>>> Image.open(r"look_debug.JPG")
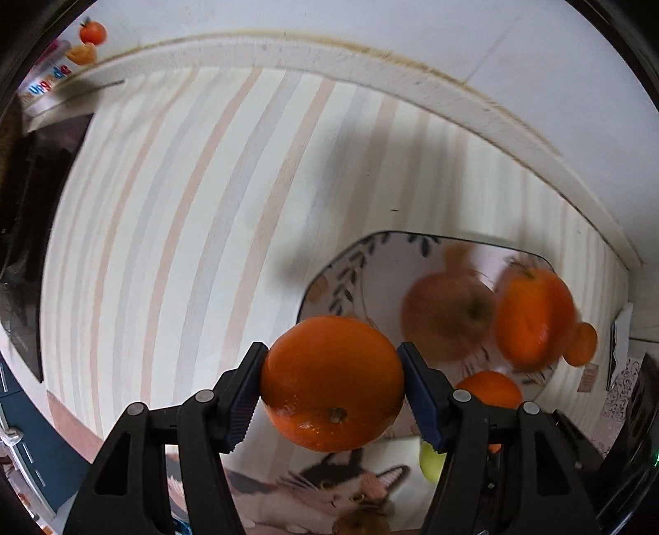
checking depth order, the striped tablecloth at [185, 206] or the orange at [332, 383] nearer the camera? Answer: It looks like the orange is nearer.
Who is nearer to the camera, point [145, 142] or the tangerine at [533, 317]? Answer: Pretty sure it's the tangerine at [533, 317].
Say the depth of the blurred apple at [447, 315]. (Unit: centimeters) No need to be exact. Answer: The camera is 19 cm from the blurred apple at [447, 315].
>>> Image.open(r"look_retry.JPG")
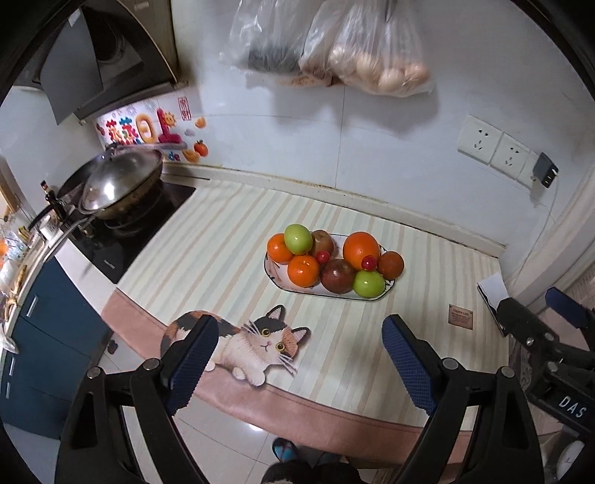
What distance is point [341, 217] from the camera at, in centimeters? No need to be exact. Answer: I'd estimate 59 cm.
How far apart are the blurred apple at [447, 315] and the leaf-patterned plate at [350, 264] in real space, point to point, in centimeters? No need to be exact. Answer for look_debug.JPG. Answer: 9 cm or so.
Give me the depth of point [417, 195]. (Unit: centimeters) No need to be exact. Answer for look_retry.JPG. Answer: The camera is 51 cm from point [417, 195].
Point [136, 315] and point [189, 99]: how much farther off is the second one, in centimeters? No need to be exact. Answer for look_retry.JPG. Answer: Depth difference is 8 cm.
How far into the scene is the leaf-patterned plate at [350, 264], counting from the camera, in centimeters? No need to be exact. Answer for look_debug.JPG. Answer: Roughly 17 cm from the viewpoint.
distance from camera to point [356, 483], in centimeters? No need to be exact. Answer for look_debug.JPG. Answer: Its depth is about 19 cm.
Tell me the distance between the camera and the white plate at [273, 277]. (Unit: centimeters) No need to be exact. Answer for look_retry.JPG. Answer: Around 45 cm.
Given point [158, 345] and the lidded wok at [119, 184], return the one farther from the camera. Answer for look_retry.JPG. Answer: Looks like the lidded wok at [119, 184].
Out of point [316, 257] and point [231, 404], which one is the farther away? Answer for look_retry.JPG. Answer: Point [316, 257] lies farther out.
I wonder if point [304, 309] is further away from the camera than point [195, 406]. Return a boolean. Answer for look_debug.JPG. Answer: true
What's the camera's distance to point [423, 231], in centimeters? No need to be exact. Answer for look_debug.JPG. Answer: The depth is 20 cm.
